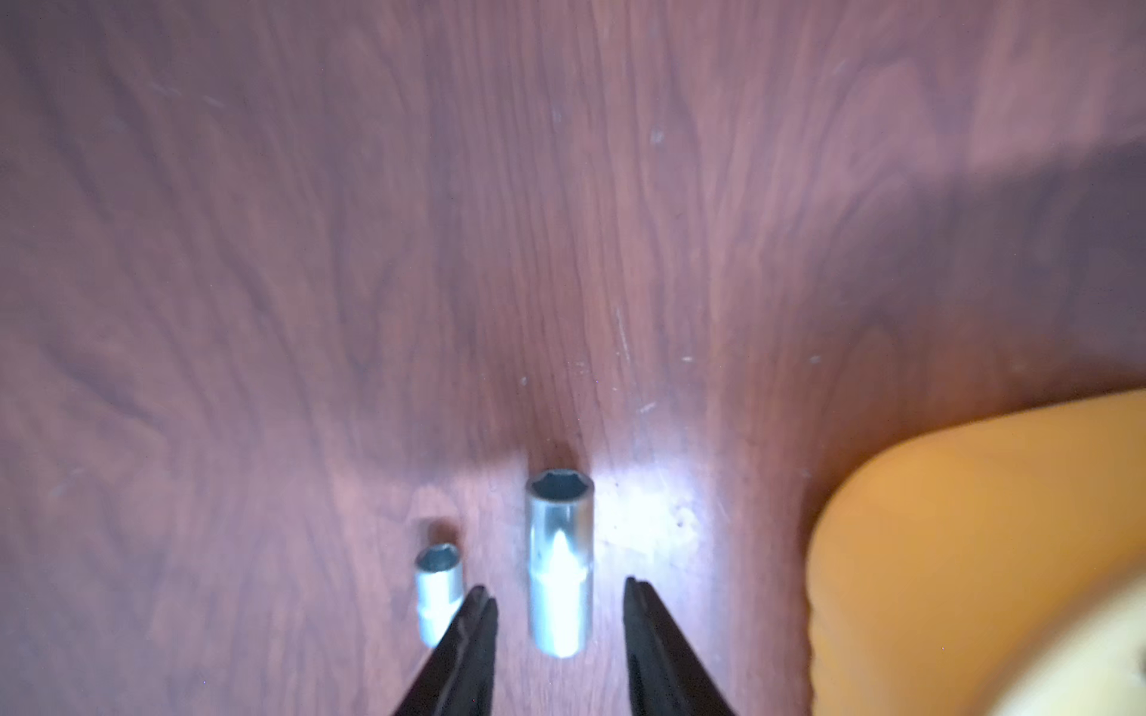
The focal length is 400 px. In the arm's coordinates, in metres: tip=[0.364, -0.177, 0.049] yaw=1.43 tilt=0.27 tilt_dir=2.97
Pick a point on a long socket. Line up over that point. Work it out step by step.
Long socket: pixel (560, 558)
Going straight down, the gripper lands at: (564, 550)
Offset right in the picture ≈ -0.002 m
Offset up in the picture ≈ -0.002 m
Picture right, in the arm's axes = (cos(yaw), sin(yaw)) = (cos(1.43), sin(1.43)) = (0.140, 0.990)
Picture up, in the arm's axes = (-sin(yaw), cos(yaw)) = (-0.990, 0.140)
Move = offset right × picture right + offset up × picture up = -0.002 × (0.140, 0.990) + (-0.002) × (-0.990, 0.140) = (0.002, -0.002) m
Goal = tip + move = (0.364, -0.177) + (0.002, -0.002) = (0.366, -0.179) m
Distance to move = √(0.002² + (-0.002)²) = 0.003 m
Lined up before moving (within 0.02 m)? 0.003 < 0.02, so yes
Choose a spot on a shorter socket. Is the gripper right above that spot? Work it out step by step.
Shorter socket: pixel (439, 588)
Going straight down, the gripper lands at: (564, 550)
Offset right in the picture ≈ -0.037 m
Offset up in the picture ≈ -0.014 m
Picture right, in the arm's axes = (cos(yaw), sin(yaw)) = (cos(1.43), sin(1.43)) = (0.140, 0.990)
Picture up, in the arm's axes = (-sin(yaw), cos(yaw)) = (-0.990, 0.140)
Move = offset right × picture right + offset up × picture up = -0.037 × (0.140, 0.990) + (-0.014) × (-0.990, 0.140) = (0.009, -0.039) m
Goal = tip + move = (0.364, -0.177) + (0.009, -0.039) = (0.373, -0.216) m
Distance to move = √(0.009² + (-0.039)²) = 0.040 m
Lined up (within 0.02 m)? 0.040 ≥ 0.02, so no
